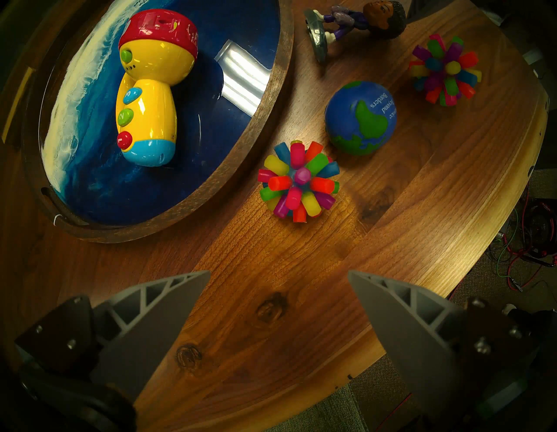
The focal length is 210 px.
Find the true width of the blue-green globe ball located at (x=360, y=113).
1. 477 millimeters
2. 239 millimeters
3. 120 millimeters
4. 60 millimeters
4
